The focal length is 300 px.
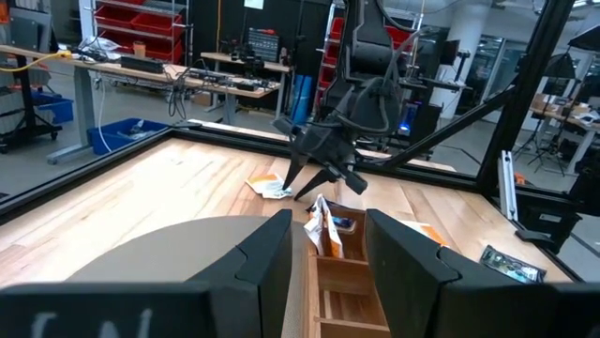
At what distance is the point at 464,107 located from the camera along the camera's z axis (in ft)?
12.89

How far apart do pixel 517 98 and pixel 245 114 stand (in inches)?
136.17

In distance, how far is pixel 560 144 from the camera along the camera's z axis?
418.8cm

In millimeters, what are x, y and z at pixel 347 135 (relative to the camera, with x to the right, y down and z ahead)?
(63, -51, 427)

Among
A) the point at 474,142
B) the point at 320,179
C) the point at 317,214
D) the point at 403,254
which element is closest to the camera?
the point at 403,254

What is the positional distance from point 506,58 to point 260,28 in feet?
11.23

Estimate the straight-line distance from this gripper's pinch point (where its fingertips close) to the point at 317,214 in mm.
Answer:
209

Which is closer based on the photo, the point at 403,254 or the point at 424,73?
the point at 403,254

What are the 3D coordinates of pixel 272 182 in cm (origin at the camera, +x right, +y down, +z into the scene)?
(-5.5, 2.0, 55.8)

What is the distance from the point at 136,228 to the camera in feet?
1.21

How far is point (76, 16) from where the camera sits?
446.9cm

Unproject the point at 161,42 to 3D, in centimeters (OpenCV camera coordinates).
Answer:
(-186.0, -170.2, 397.9)

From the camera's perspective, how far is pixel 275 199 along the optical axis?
1.644 ft

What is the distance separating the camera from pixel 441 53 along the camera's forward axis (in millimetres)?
3599

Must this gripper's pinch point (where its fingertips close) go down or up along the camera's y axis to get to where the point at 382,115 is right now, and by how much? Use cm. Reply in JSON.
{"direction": "up", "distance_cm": 9.1}

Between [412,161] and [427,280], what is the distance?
30.59 inches

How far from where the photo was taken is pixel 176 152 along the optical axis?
2.015 feet

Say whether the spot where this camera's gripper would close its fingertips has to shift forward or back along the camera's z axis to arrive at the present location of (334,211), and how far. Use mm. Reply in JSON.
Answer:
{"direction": "forward", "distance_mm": 256}

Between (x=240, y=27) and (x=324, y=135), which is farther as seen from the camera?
(x=240, y=27)

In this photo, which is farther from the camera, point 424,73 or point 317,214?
point 424,73

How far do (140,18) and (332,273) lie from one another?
184.45 inches

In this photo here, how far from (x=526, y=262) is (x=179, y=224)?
1.596 ft

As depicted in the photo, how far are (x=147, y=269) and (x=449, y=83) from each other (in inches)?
151.68

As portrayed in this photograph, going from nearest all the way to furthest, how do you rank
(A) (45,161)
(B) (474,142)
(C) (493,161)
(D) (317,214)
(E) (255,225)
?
(D) (317,214) < (E) (255,225) < (C) (493,161) < (A) (45,161) < (B) (474,142)

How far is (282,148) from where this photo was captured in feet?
2.29

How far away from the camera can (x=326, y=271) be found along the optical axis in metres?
0.30

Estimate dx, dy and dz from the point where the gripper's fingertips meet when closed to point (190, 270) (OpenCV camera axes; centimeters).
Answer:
(-12.7, 8.5, 20.7)
